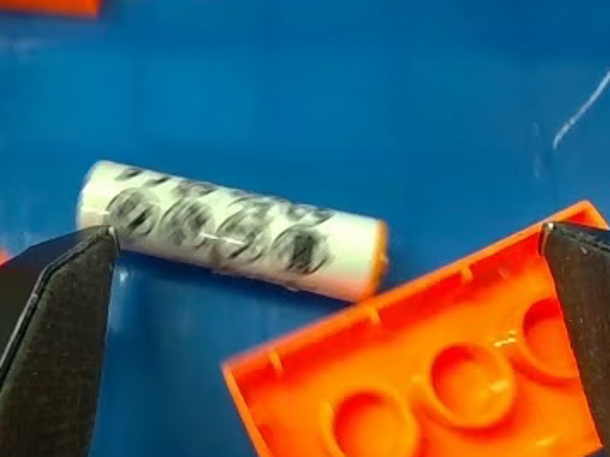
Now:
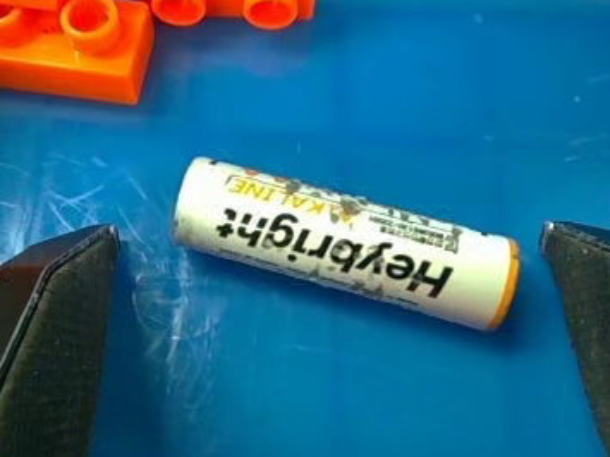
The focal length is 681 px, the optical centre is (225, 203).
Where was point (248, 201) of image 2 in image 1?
moved
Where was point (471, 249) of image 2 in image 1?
moved
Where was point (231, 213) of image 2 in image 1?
moved
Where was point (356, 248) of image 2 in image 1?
moved
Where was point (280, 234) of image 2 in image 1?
moved
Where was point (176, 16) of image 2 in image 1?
out of view
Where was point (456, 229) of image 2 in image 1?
moved
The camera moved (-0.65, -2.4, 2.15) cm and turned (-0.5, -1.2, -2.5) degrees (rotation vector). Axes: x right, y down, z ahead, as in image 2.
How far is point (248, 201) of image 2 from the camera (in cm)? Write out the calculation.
Same point in image 1: it moved, so can't triangulate
Depth by eye: about 9.7 cm
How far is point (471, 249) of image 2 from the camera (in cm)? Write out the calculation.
Same point in image 1: it moved, so can't triangulate
Depth by eye: about 9.5 cm
